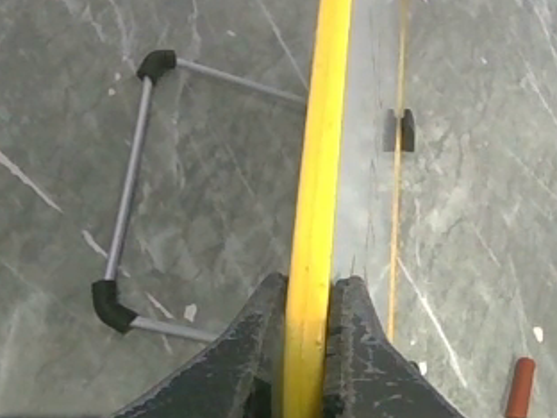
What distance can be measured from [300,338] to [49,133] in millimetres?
297

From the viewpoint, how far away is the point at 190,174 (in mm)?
409

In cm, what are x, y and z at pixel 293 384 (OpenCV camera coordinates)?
(0.2, 2.0, 9.0)

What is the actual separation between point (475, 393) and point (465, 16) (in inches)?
11.87

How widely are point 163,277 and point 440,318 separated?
0.175 meters

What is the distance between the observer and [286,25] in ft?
1.607

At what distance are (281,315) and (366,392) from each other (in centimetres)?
3.2

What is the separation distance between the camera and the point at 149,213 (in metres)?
0.388

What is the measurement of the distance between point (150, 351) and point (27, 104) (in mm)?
131

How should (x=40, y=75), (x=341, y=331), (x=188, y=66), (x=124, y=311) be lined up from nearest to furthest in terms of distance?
(x=341, y=331) < (x=124, y=311) < (x=40, y=75) < (x=188, y=66)

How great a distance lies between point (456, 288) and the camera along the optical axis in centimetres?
47.4

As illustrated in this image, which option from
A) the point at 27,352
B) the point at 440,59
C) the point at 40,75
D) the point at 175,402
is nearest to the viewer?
the point at 175,402

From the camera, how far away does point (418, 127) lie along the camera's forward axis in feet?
1.691

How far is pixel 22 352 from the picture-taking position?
332 mm

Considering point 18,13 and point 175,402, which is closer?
point 175,402

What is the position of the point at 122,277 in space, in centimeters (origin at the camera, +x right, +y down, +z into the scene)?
(-7.2, 3.2, 36.7)

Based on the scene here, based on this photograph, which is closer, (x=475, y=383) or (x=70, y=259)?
(x=70, y=259)

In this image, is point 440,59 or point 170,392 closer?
point 170,392

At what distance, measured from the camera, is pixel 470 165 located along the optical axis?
528mm

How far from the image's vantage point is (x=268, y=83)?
1.515 ft

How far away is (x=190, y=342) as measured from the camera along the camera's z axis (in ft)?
1.220

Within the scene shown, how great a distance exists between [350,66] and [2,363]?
23.7cm

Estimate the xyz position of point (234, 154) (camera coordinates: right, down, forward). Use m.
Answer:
(-0.023, -0.030, 0.428)
